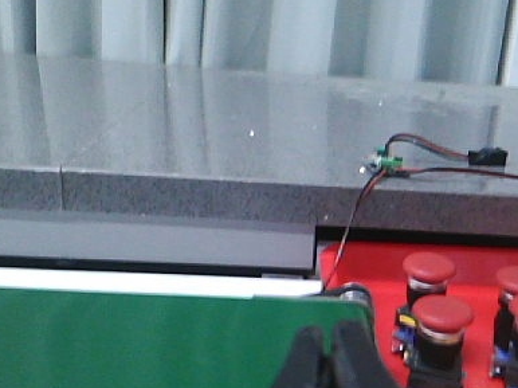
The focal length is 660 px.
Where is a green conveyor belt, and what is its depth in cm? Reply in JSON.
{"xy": [27, 375], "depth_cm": 34.3}
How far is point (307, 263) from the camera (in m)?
0.630
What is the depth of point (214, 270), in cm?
63.7
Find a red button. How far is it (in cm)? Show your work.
Pixel: (444, 314)
Edges: (412, 309), (471, 319)
Apparent size = √((471 − 412)² + (319 − 309)²) = 60 px
Real size ≈ 3.8 cm
Depth = focal length × real size ÷ apparent size = 660 × 3.8 ÷ 60 = 41.8 cm
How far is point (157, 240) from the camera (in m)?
0.624
